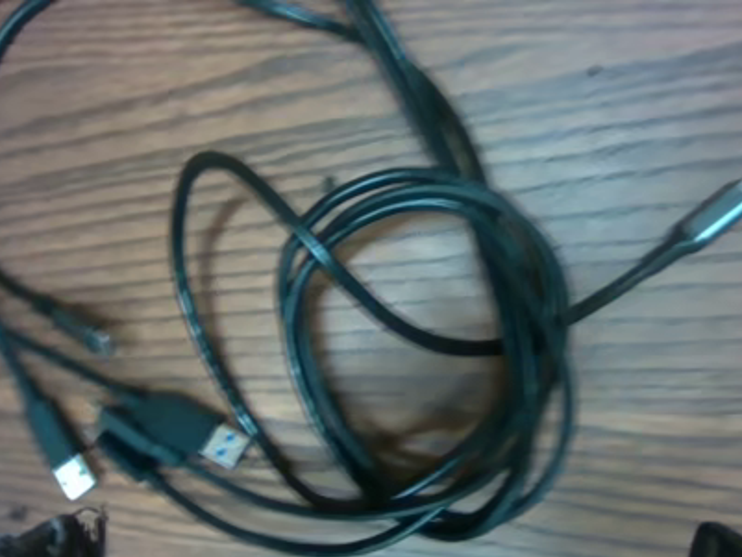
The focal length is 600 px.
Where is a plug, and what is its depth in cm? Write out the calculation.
Location: (58, 441)
Endpoints: (35, 396), (86, 492)
Apparent span = sqrt((86 - 35)**2 + (492 - 396)**2) = 109 px
Physical span ~ 4.2 cm
Depth = focal length * physical span / apparent span = 600 * 4.2 / 109 = 23.1 cm
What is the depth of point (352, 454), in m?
0.204
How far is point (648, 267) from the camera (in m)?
0.191
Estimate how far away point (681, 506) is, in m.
0.194
